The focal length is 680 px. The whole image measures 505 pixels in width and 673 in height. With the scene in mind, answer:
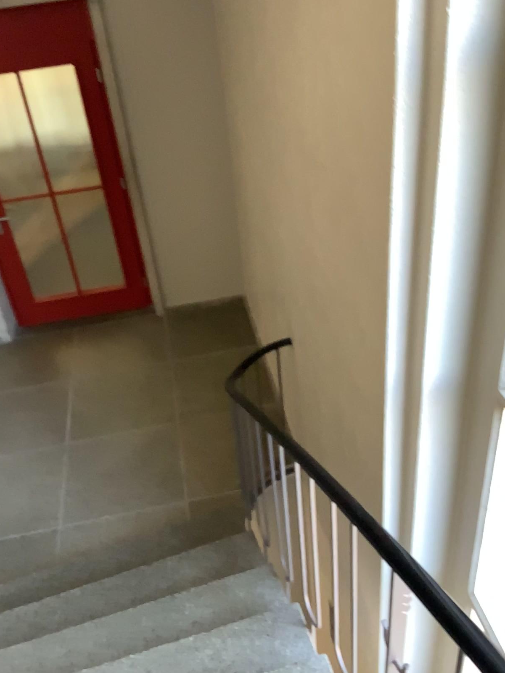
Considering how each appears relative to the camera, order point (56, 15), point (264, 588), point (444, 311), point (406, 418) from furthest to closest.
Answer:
point (56, 15)
point (264, 588)
point (406, 418)
point (444, 311)

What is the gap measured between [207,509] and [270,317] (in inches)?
51.3

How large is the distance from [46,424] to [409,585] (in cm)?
362

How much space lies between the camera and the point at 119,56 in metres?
4.36

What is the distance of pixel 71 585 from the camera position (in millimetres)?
3390

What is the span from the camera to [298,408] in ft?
12.5

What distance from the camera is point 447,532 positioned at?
2.27 m

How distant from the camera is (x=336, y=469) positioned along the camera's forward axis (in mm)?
3095

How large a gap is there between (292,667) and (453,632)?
129 cm

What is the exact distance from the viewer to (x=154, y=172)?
4816 millimetres

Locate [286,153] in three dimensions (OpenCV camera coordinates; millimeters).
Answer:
(146, -790, 2912)

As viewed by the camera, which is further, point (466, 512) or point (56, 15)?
point (56, 15)

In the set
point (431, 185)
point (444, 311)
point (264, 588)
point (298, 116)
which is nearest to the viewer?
point (431, 185)

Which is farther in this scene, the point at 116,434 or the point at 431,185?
the point at 116,434

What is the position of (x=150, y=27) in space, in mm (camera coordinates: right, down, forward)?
(-654, -1985, 4305)

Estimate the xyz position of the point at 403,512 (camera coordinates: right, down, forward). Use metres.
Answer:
(0.49, 0.58, 2.25)

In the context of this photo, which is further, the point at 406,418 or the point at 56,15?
the point at 56,15

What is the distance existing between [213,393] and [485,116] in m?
3.42

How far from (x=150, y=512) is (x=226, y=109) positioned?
2719 mm

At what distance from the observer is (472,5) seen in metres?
1.32

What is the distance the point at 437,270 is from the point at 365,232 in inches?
12.9

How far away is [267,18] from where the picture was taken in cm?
276

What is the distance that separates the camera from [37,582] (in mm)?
3453
